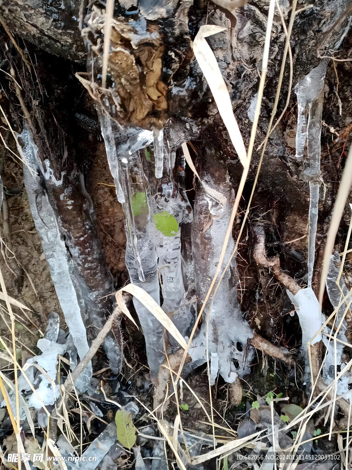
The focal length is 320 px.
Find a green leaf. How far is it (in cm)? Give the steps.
Location: (125, 428)
Endpoints: (120, 409), (130, 450)
Size in pixels = √((130 - 120)² + (450 - 409)²) = 42 px
Real size ≈ 4.8 cm
Distance from the camera = focal length · real size / size in pixels = 320 · 4.8 / 42 = 36.6 cm
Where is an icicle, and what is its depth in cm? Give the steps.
Location: (313, 173)
Endpoints: (308, 379), (315, 67)
Size in pixels = √((315 - 308)² + (379 - 67)²) = 312 px
Real size ≈ 29.4 cm
Distance from the camera = focal length · real size / size in pixels = 320 · 29.4 / 312 = 30.2 cm
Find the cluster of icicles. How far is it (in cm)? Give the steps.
Location: (173, 245)
Endpoints: (138, 128), (226, 380)
Size in pixels = √((226 - 138)² + (380 - 128)²) = 267 px
Real size ≈ 29.2 cm
Distance from the camera = focal length · real size / size in pixels = 320 · 29.2 / 267 = 35.0 cm
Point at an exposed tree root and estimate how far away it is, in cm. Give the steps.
Location: (271, 261)
Endpoints: (253, 228), (294, 294)
Size in pixels = √((294 - 253)² + (294 - 228)²) = 78 px
Real size ≈ 8.8 cm
Distance from the camera = focal length · real size / size in pixels = 320 · 8.8 / 78 = 36.1 cm
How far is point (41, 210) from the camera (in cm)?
35.9
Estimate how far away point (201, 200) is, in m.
0.34
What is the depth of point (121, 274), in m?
0.43
